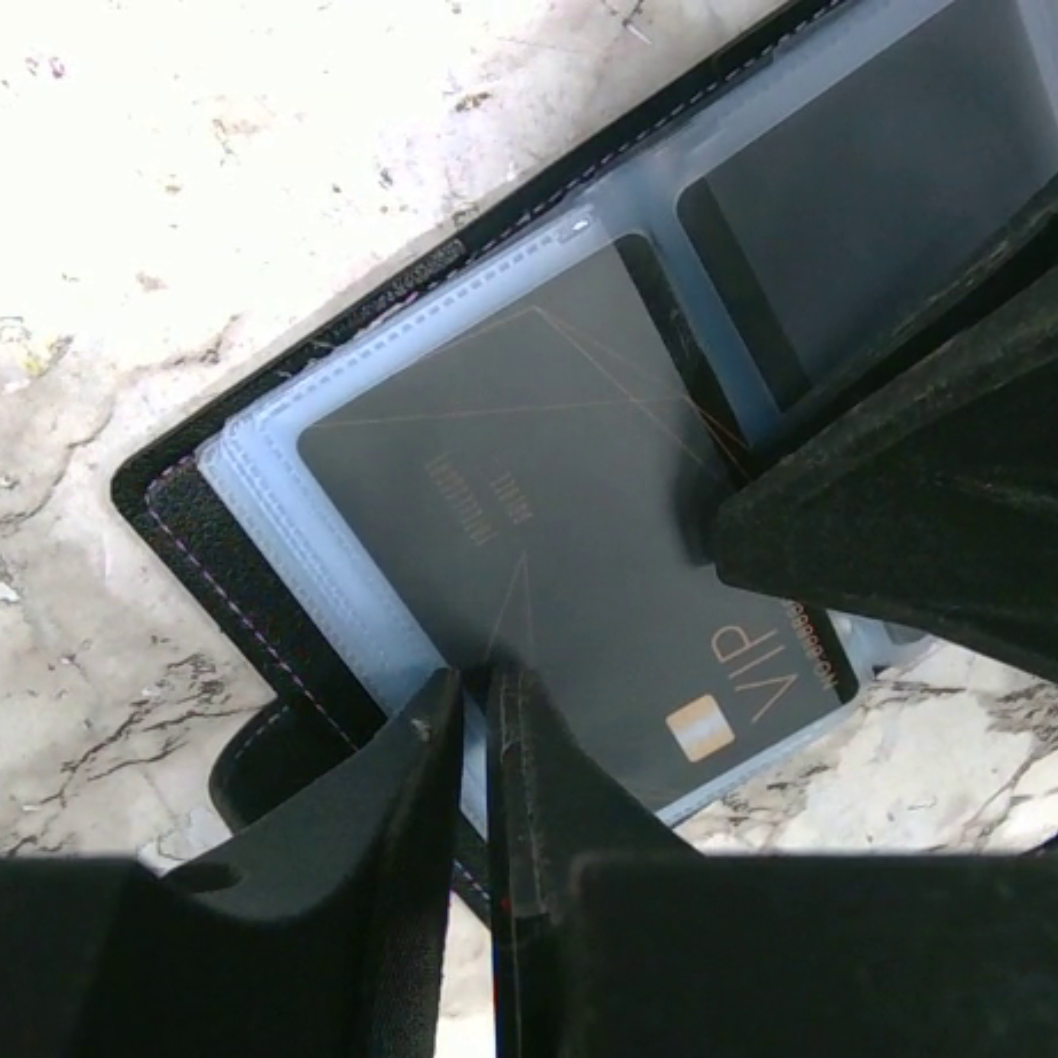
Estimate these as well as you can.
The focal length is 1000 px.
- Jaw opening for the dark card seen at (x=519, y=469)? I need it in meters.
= 0.050
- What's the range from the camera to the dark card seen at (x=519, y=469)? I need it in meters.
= 0.140
